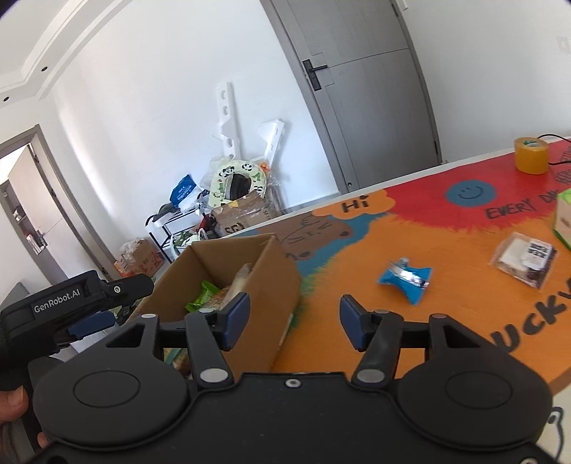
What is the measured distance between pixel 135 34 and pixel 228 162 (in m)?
1.42

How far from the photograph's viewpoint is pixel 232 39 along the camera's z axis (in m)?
1.44

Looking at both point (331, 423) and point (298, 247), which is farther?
point (298, 247)

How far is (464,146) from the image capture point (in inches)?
51.68

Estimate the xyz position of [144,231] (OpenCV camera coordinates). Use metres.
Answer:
(-1.488, -0.047, 2.366)

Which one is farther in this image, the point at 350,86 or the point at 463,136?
the point at 350,86

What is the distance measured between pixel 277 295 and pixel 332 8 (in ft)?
6.20

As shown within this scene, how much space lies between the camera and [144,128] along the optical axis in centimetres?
179.7

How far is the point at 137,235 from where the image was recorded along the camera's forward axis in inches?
94.22

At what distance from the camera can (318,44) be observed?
144.1 centimetres

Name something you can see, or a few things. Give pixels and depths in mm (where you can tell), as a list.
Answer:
- wrapped sandwich biscuit (525, 259)
- blue snack packet (405, 278): 269 mm
- worktop (456, 300): 244 mm

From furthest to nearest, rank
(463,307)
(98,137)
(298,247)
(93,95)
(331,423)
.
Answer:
(98,137) → (93,95) → (298,247) → (463,307) → (331,423)

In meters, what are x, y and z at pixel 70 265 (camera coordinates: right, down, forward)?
(-2.670, 0.358, 2.343)

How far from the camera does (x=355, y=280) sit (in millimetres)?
338

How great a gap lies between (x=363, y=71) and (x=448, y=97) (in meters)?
0.61

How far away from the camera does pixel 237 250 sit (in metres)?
0.34

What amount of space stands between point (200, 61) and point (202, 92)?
0.24m

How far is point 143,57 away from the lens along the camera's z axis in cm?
147.2
